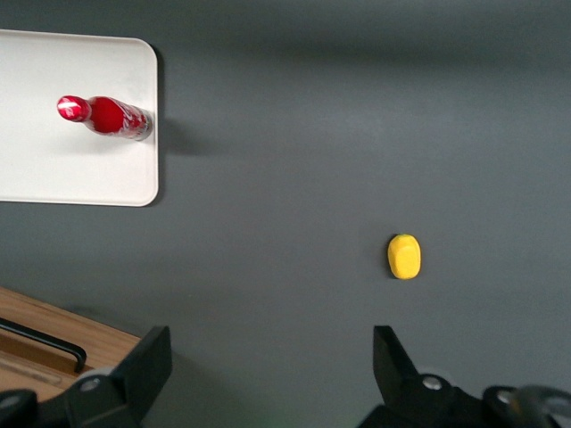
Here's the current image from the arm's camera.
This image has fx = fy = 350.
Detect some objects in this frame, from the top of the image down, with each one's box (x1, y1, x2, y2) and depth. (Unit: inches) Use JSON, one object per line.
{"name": "white tray", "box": [0, 30, 158, 206], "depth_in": 22.2}
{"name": "red bottle", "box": [57, 95, 152, 141], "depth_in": 16.9}
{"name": "yellow oval object", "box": [387, 234, 421, 279], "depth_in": 22.7}
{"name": "wooden drawer", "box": [0, 287, 139, 401], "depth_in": 18.2}

